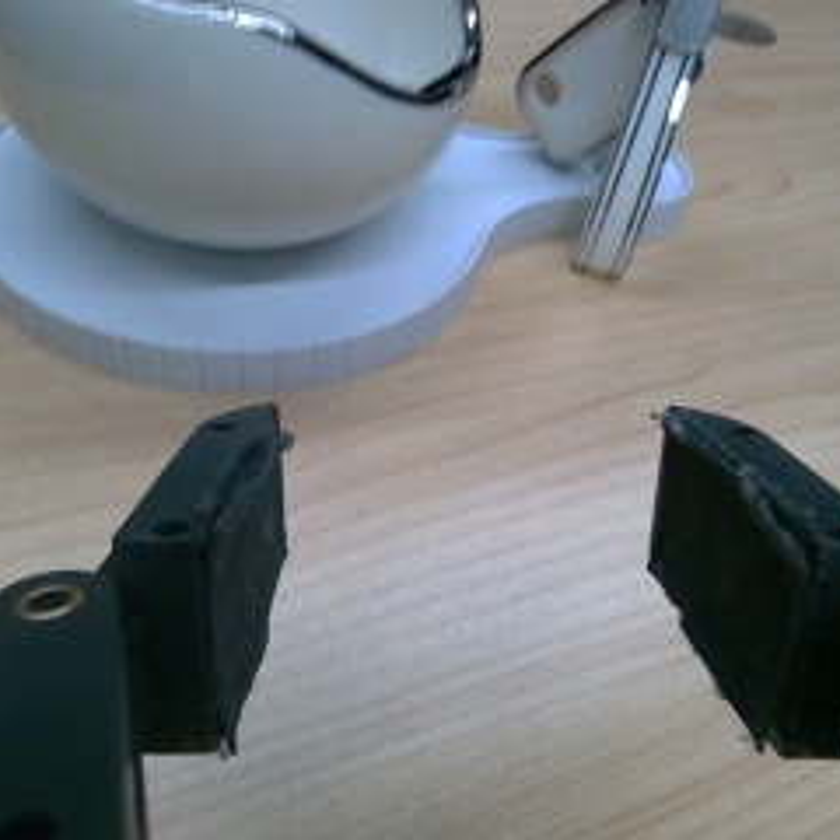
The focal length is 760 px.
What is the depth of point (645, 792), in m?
0.15
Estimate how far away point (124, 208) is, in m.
0.19
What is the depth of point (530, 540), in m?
0.19
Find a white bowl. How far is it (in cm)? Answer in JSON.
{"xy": [243, 124], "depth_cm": 16.8}
